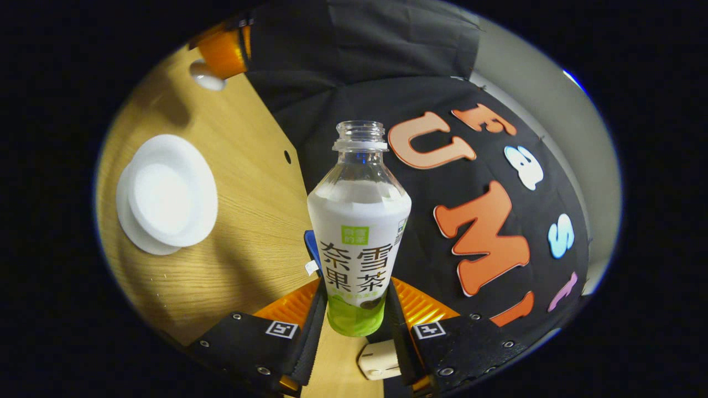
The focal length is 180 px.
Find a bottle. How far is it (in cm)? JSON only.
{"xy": [358, 232], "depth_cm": 7.9}
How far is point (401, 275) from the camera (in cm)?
49.8
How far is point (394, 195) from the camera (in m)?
0.083
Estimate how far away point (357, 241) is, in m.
0.081
